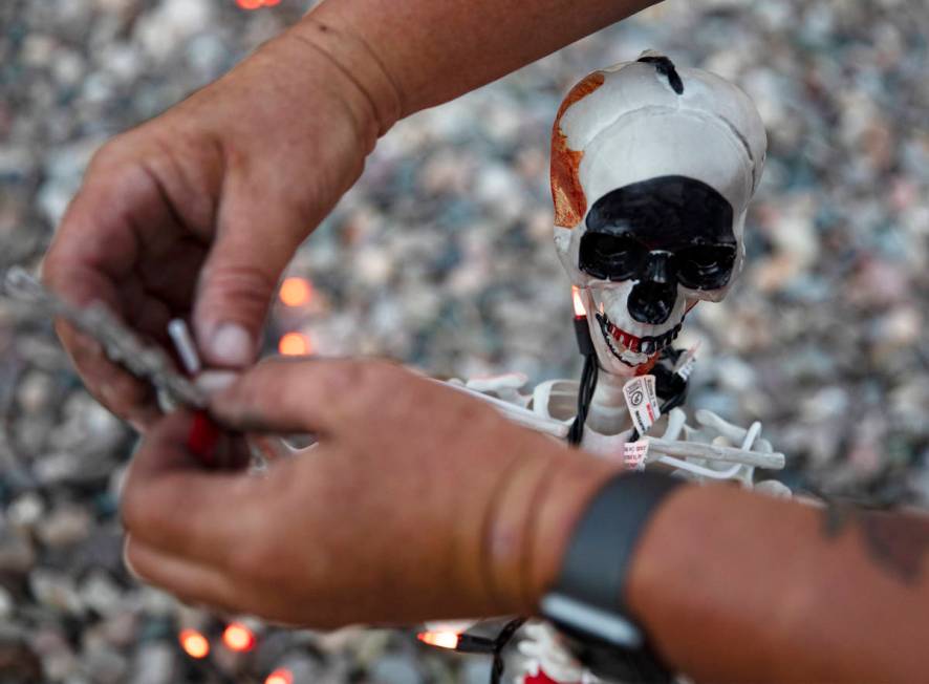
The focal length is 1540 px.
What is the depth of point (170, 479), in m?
0.437
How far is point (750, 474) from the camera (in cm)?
60.5
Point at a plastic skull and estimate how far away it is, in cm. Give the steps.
Position in the image: (652, 200)
Opposite edges: (627, 373), (668, 62)
Span in pixels = √((668 − 627)² + (373 − 62)²) = 314 px
Real span ≈ 11.0 cm
Distance = focal length × real span / span in pixels = 1540 × 11.0 / 314 = 53.9 cm
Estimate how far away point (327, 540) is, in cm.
42.4
